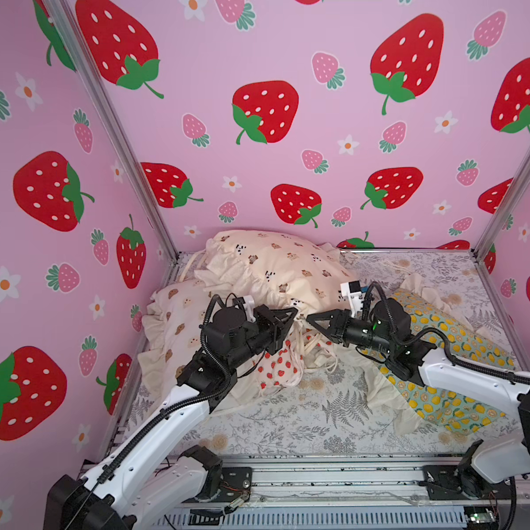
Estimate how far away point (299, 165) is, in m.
1.007
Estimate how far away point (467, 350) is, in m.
0.851
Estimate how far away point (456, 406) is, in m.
0.807
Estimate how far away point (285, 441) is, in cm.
82.2
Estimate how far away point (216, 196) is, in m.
1.090
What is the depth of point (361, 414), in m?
0.863
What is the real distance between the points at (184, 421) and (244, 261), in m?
0.490
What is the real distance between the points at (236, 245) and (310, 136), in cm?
38.4
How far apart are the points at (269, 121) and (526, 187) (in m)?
0.822
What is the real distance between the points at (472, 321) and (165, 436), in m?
0.949
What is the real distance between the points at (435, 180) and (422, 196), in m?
0.062
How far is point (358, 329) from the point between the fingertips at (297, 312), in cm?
14.6
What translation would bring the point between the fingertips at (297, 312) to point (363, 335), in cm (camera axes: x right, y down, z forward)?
14.1, 4.4, -6.1
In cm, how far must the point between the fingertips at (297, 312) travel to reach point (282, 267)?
16.9
